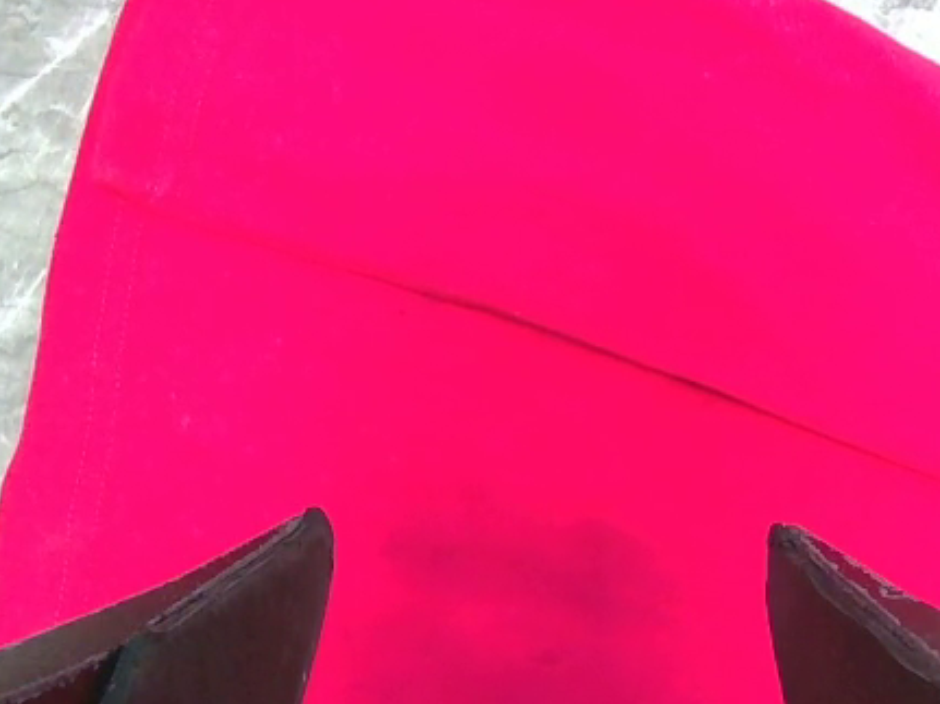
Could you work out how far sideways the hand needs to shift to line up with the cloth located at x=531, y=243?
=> Left: 10mm.
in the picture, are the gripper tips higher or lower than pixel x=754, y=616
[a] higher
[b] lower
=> a
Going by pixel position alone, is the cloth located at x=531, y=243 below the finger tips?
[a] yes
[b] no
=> b
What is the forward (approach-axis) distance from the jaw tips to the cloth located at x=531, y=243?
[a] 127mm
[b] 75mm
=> a
